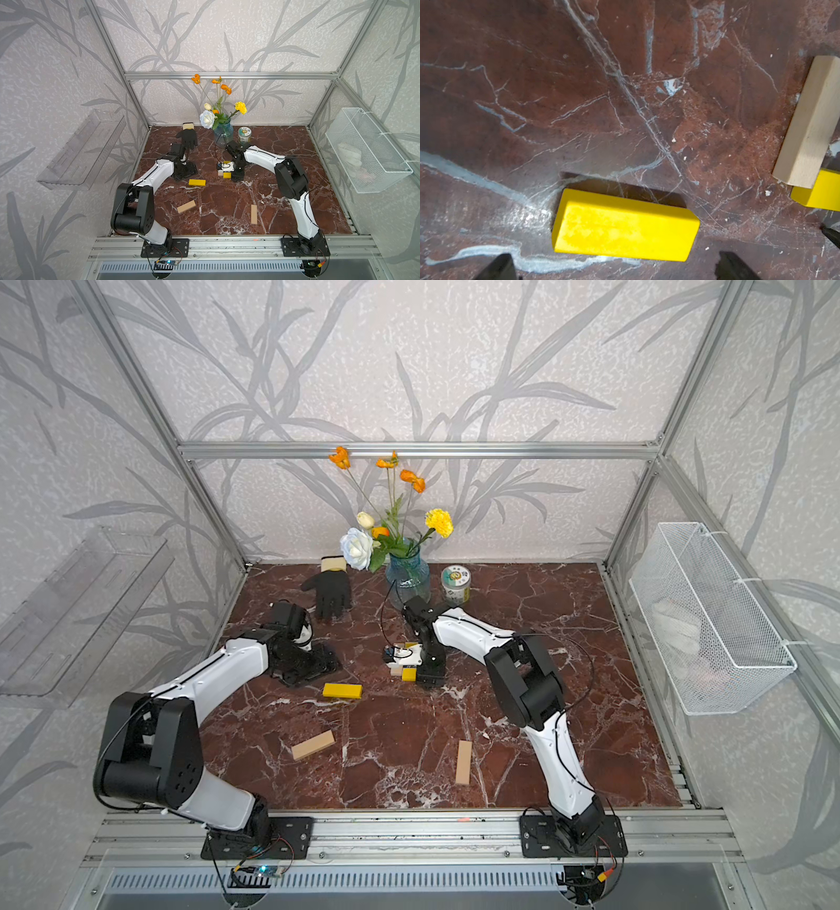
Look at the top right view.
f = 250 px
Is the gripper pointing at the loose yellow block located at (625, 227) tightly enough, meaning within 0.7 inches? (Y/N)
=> N
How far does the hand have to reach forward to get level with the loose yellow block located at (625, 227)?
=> About 1.7 inches along the axis.
